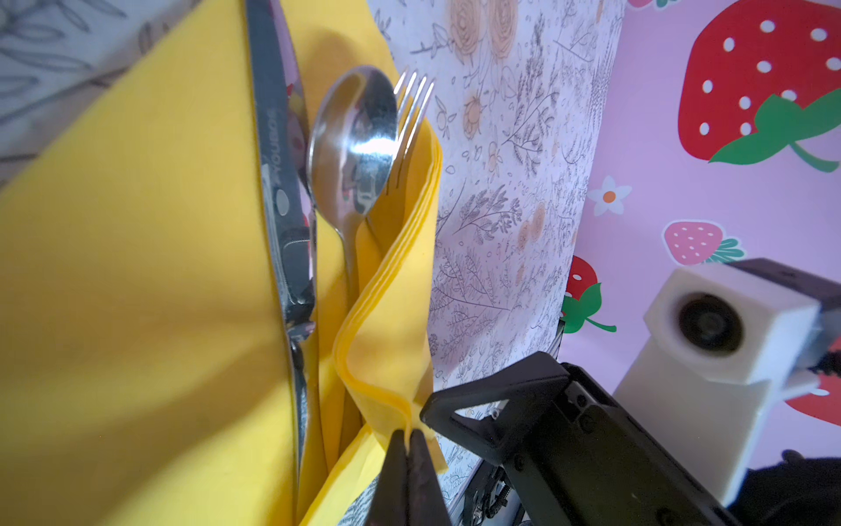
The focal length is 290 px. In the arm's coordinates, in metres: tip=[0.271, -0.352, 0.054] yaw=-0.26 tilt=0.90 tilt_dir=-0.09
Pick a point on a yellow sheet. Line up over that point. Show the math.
Yellow sheet: at (147, 400)
Where the gripper would land: (327, 391)
Gap right in the image ≈ -0.050 m
Gap up in the image ≈ 0.028 m, after correcting for the viewing angle (in raw pixels, the point is below the landing spot)
Image right, in the arm's axes = (cos(yaw), sin(yaw)) = (cos(-0.26), sin(-0.26)) = (0.966, -0.257)
Image up, in the arm's axes = (-sin(yaw), cos(yaw)) = (0.257, 0.966)
Move = gap right × image right + gap up × image up = -0.050 × (0.966, -0.257) + 0.028 × (0.257, 0.966) = (-0.041, 0.040) m
Target = tip + move = (0.271, -0.352) + (-0.041, 0.040) = (0.230, -0.312) m
Distance to move = √((-0.041)² + 0.040²) = 0.057 m
Lined up before moving (within 0.02 m)? 0.057 ≥ 0.02, so no
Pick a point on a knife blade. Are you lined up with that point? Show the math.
Knife blade: at (276, 75)
Where the gripper would land: (327, 391)
Gap right in the image ≈ -0.009 m
Gap up in the image ≈ 0.099 m
Image right, in the arm's axes = (cos(yaw), sin(yaw)) = (cos(-0.26), sin(-0.26)) = (0.966, -0.257)
Image up, in the arm's axes = (-sin(yaw), cos(yaw)) = (0.257, 0.966)
Move = gap right × image right + gap up × image up = -0.009 × (0.966, -0.257) + 0.099 × (0.257, 0.966) = (0.017, 0.098) m
Target = tip + move = (0.271, -0.352) + (0.017, 0.098) = (0.288, -0.254) m
Distance to move = √(0.017² + 0.098²) = 0.099 m
Lined up (within 0.02 m)? 0.099 ≥ 0.02, so no
